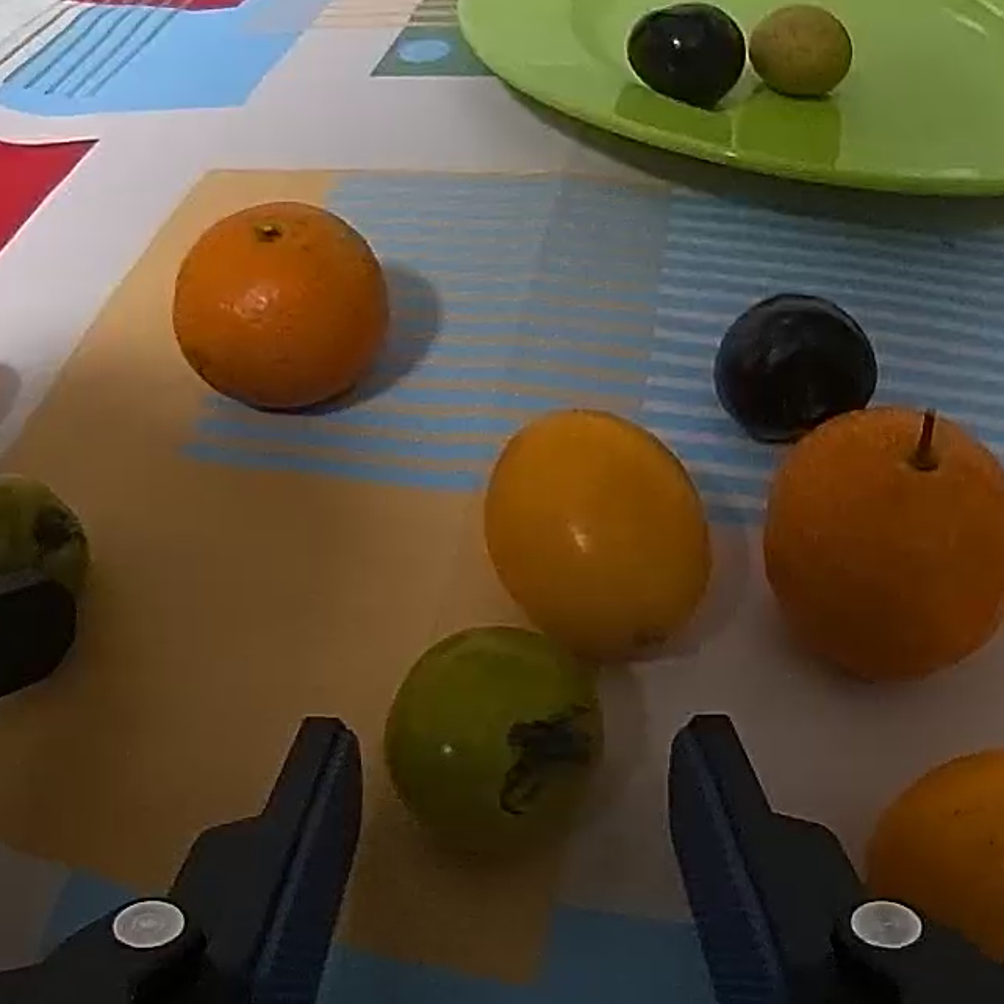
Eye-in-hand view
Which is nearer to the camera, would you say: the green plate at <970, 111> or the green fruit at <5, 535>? The green fruit.
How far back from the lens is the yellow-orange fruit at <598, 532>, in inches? 5.1 in.
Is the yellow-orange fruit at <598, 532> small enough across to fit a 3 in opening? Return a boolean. True
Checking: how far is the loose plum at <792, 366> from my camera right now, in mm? 156 mm.
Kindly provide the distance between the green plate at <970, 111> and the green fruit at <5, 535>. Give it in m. 0.258 m.
